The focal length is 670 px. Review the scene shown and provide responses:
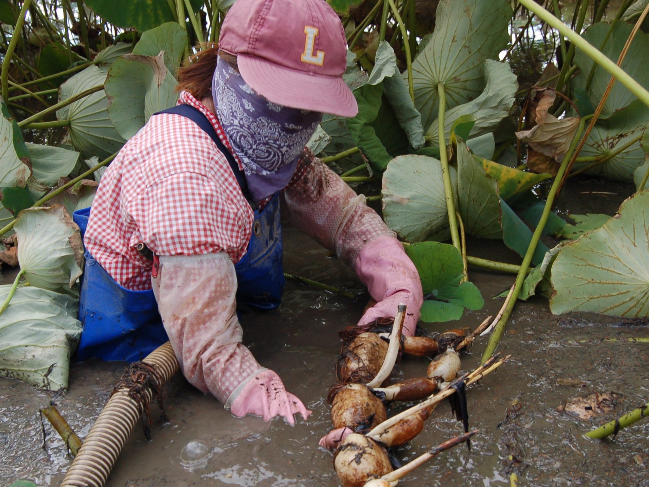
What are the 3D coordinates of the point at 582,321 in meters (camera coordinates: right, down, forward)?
(0.72, 0.22, 1.83)

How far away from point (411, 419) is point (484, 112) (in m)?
1.37

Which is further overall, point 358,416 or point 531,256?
point 531,256

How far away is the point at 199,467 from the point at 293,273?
1.03 metres

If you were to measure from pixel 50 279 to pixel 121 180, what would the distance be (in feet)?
1.59

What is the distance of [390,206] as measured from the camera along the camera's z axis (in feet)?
7.22

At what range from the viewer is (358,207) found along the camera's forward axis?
2.11 meters

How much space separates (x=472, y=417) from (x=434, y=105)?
1471mm

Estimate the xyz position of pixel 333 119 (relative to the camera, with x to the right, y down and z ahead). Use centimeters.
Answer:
(4, -50, 272)

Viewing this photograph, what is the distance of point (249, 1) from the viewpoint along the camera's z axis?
5.08 feet

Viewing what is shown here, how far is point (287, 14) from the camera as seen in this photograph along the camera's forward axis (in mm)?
1513

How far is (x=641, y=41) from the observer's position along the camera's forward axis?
241 cm

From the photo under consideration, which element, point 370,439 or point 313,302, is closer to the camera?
point 370,439

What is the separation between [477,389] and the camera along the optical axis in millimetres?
1582

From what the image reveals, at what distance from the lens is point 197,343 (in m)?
1.56

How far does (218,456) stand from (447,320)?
2.72 feet

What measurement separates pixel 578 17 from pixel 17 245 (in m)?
2.50

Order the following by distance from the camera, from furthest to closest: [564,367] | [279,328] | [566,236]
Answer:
1. [566,236]
2. [279,328]
3. [564,367]

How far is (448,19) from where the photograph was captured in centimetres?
250

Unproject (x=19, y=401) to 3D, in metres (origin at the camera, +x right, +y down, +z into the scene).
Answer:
(-0.76, 0.39, 1.64)

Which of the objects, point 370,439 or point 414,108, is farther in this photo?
point 414,108

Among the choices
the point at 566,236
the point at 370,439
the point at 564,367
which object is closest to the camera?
the point at 370,439

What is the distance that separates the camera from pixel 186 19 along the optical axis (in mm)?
2718
